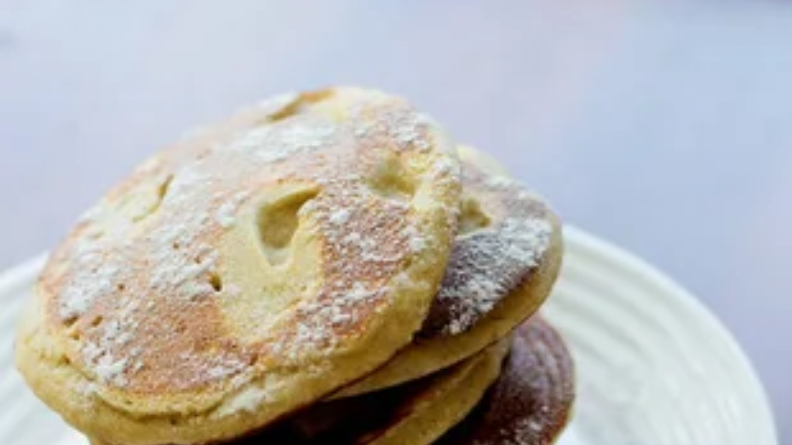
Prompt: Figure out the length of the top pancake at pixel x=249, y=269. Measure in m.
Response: 0.104 m.

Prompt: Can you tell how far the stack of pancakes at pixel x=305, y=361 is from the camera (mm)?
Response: 596 mm.

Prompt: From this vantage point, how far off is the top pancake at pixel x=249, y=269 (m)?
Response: 0.619 m.

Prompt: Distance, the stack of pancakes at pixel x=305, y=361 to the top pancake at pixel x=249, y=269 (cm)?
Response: 3.5 cm.

